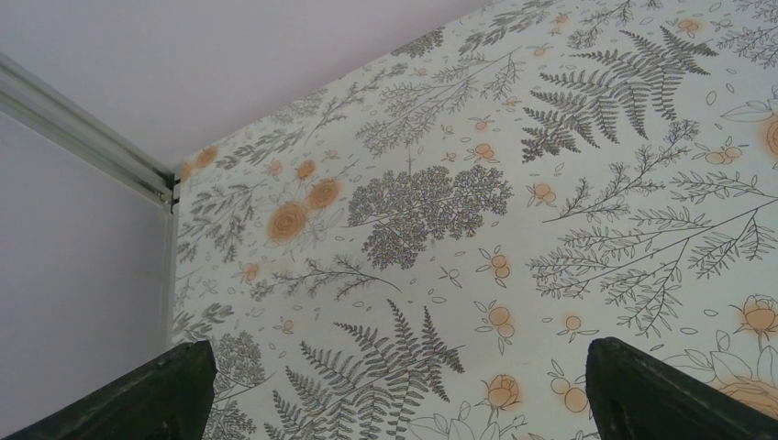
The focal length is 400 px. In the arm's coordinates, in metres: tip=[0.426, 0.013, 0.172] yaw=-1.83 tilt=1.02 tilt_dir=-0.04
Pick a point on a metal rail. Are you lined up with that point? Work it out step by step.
Metal rail: at (73, 119)
Where the gripper would land if lowered vertically: (493, 418)
Gap right in the image ≈ -0.355 m
Gap up in the image ≈ 0.263 m
Image right, in the arm's axes = (cos(yaw), sin(yaw)) = (cos(-1.83), sin(-1.83)) = (-0.256, -0.967)
Image up, in the arm's axes = (-sin(yaw), cos(yaw)) = (0.967, -0.256)
Move = gap right × image right + gap up × image up = -0.355 × (-0.256, -0.967) + 0.263 × (0.967, -0.256) = (0.345, 0.276) m
Goal = tip + move = (0.426, 0.013) + (0.345, 0.276) = (0.771, 0.289) m
Length of the move = √(0.345² + 0.276²) = 0.442 m
Lined up (within 0.02 m)? 0.442 ≥ 0.02, so no
